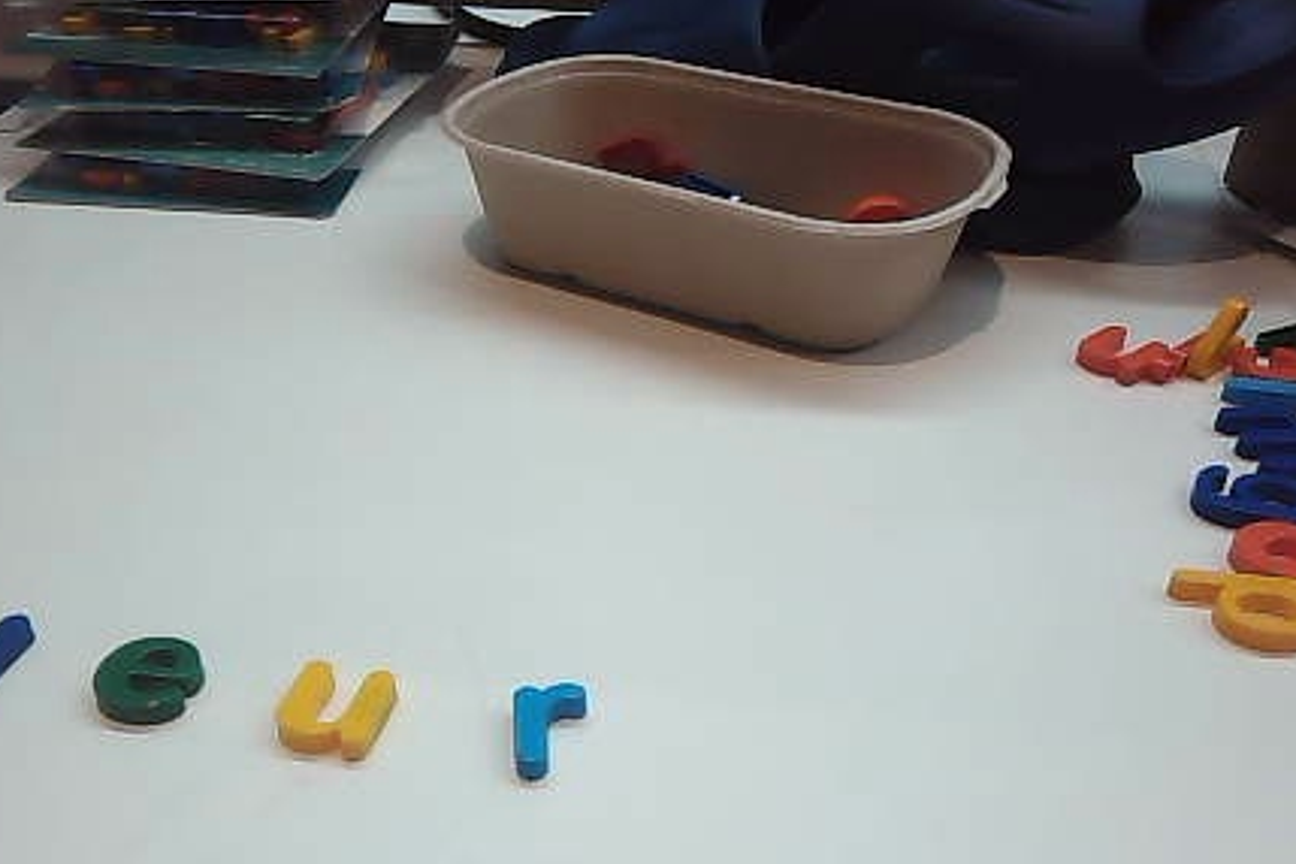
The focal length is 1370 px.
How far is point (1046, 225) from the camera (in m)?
0.500
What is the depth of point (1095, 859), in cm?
27.3
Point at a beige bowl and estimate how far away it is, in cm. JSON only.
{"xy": [717, 209], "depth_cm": 41.7}
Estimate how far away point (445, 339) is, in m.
0.448
